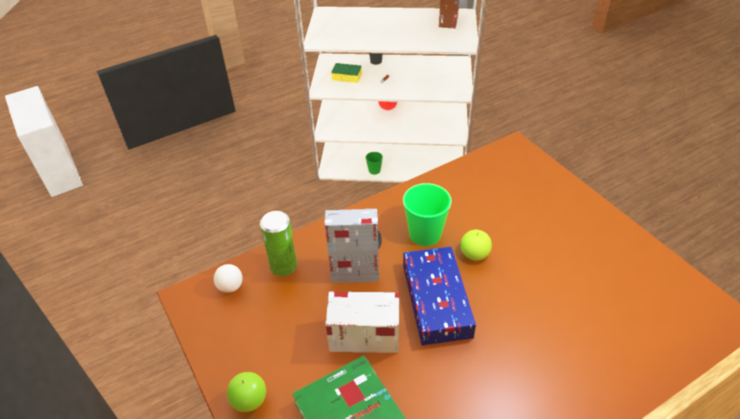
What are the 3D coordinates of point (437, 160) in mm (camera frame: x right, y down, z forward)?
(297, -216, 2666)

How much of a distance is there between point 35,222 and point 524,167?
2042 millimetres

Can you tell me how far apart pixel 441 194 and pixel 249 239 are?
1339mm

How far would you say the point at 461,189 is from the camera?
1.334m

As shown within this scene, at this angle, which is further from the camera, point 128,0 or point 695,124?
point 128,0

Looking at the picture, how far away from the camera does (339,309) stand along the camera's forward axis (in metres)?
1.019

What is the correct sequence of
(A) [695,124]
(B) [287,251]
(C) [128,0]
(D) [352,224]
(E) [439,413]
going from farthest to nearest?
(C) [128,0]
(A) [695,124]
(B) [287,251]
(D) [352,224]
(E) [439,413]

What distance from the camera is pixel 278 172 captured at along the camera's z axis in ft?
8.703

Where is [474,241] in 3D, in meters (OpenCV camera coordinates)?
(0.199, 0.061, 1.157)

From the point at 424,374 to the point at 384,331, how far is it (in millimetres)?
103

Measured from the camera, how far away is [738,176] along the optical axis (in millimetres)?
2553

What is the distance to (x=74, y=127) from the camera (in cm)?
292.4

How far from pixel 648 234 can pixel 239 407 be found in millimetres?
855

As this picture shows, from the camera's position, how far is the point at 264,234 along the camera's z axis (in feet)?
3.594

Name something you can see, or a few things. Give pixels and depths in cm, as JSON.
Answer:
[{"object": "cup", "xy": [426, 205], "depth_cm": 123.5}, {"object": "box", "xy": [363, 322], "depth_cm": 100.0}]

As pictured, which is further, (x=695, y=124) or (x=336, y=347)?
(x=695, y=124)

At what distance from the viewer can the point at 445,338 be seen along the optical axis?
1054 millimetres

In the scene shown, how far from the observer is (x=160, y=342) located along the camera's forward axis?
2.060 m
